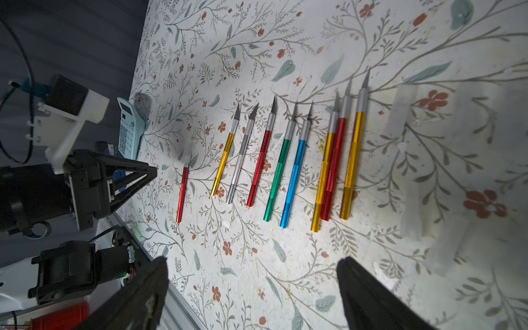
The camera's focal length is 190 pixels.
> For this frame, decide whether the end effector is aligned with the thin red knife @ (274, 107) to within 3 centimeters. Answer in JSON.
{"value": false}
